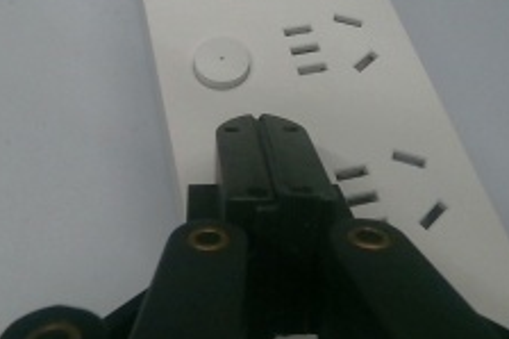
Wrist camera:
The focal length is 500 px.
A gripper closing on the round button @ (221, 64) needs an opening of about 14 millimetres.
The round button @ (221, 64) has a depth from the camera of 122 millimetres.
